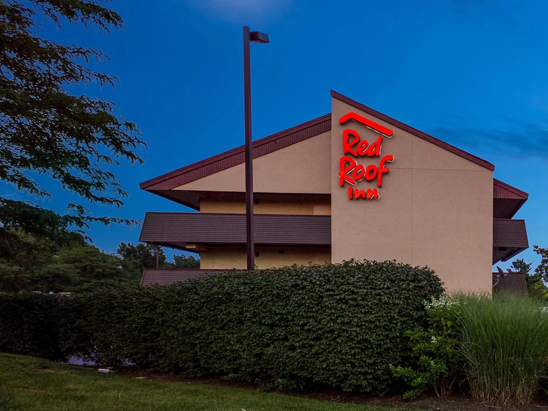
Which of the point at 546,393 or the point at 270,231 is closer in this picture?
the point at 546,393

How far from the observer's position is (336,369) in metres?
8.05

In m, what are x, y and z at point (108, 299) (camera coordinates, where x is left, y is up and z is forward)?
(3.98, -2.26, 11.89)

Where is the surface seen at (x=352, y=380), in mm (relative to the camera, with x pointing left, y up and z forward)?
(-1264, -2803, 7947)

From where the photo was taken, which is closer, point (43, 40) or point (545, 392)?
point (545, 392)

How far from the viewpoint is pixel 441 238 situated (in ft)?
67.6

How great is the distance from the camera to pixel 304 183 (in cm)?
2153

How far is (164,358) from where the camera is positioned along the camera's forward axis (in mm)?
10661

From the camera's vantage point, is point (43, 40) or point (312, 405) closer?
point (312, 405)

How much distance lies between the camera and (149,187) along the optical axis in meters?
21.2

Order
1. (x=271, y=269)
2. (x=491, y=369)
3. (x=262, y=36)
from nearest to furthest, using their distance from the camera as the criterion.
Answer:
(x=491, y=369), (x=271, y=269), (x=262, y=36)

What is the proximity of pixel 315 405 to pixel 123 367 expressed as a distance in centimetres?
599

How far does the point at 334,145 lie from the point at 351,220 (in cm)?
324

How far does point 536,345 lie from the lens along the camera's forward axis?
7259 mm

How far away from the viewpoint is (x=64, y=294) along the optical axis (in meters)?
14.1

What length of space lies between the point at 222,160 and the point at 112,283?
22.9m

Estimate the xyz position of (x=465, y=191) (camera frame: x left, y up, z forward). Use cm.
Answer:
(-807, 59, 2084)

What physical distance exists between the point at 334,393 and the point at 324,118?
50.7ft

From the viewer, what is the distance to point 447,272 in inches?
807

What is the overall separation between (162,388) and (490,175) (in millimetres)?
17151

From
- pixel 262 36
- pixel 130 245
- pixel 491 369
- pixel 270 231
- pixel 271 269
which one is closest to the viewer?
pixel 491 369

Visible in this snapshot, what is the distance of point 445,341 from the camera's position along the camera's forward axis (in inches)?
308

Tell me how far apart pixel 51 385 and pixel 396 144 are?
16.5 meters
